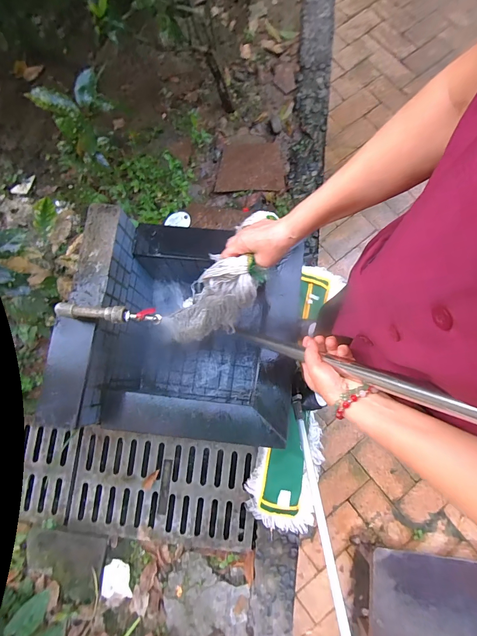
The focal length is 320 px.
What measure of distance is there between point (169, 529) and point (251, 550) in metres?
0.302

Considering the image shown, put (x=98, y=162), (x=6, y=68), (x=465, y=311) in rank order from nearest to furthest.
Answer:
(x=465, y=311), (x=98, y=162), (x=6, y=68)

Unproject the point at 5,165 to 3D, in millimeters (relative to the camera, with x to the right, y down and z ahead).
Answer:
(-1033, -675, 1405)

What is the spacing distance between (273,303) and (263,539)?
0.854m

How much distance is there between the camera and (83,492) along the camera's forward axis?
118.0cm

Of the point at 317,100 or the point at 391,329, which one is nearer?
the point at 391,329

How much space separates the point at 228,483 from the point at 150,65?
187.1 centimetres

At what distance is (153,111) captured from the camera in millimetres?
1480

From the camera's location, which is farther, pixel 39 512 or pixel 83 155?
pixel 39 512

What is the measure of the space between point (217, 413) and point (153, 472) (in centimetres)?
47.1

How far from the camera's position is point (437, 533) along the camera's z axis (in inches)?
43.31

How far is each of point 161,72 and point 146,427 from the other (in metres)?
1.582

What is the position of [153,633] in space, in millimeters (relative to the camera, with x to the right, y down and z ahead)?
(-285, 1061, 1069)

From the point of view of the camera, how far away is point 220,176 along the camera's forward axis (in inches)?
55.69

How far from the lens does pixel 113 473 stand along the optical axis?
1179 millimetres

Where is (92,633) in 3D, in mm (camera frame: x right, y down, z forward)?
(-487, 1055, 1061)

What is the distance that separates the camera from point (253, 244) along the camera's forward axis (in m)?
0.464

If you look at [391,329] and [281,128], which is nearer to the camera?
[391,329]

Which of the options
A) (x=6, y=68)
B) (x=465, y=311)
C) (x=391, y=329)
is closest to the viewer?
(x=465, y=311)

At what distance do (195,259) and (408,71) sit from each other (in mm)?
1400

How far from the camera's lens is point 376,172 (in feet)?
1.160

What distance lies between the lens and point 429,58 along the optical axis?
1.517m

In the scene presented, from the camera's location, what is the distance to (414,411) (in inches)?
14.05
